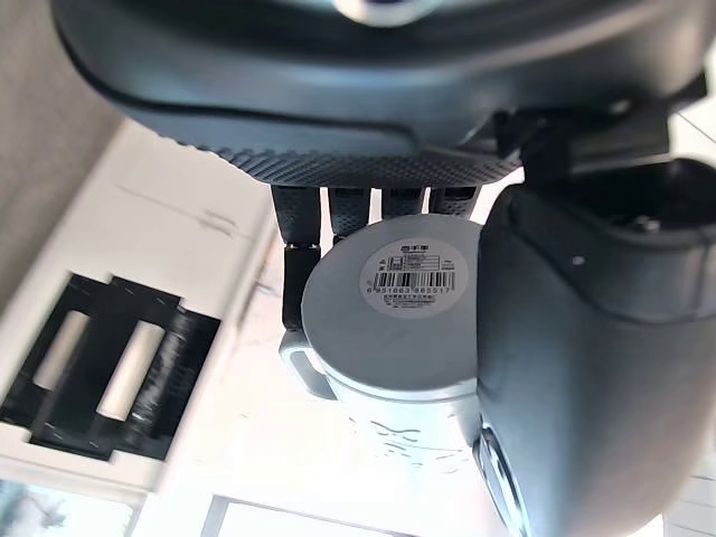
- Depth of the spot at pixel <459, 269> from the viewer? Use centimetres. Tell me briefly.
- The camera sees the spot at pixel <459, 269> at a depth of 8.9 centimetres.
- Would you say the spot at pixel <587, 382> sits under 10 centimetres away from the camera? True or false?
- True.
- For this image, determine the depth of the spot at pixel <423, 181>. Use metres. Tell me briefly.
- From the viewpoint of this photo, the spot at pixel <423, 181> is 0.082 metres away.
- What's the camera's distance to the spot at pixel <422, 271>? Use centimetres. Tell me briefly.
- The spot at pixel <422, 271> has a depth from the camera of 9.0 centimetres.
